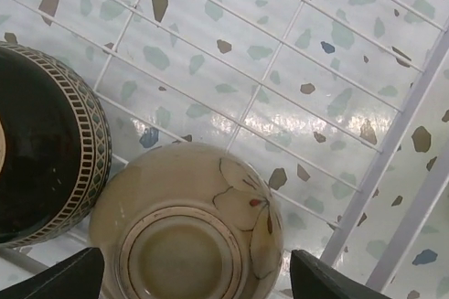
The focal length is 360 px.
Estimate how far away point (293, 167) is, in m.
0.257
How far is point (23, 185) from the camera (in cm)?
15.6
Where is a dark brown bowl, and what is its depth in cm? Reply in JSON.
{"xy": [15, 143], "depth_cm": 14.9}
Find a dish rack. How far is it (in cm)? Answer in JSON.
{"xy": [226, 62], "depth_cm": 24.7}
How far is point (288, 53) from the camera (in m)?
0.249
